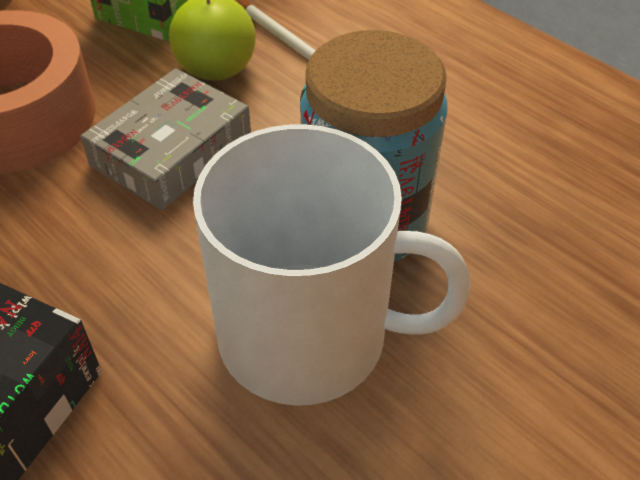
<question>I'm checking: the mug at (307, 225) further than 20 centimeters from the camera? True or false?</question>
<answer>true</answer>
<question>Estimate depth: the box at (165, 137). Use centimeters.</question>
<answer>approximately 47.5 centimeters</answer>
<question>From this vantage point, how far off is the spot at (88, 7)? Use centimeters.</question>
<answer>approximately 61.2 centimeters</answer>
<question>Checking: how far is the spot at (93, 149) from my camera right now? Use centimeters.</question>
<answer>approximately 47.7 centimeters</answer>
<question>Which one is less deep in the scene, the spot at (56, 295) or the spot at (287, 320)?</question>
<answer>the spot at (287, 320)</answer>
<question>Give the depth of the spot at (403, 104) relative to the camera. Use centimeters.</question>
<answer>approximately 36.1 centimeters</answer>
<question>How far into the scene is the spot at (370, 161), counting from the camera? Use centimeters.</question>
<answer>approximately 35.6 centimeters</answer>
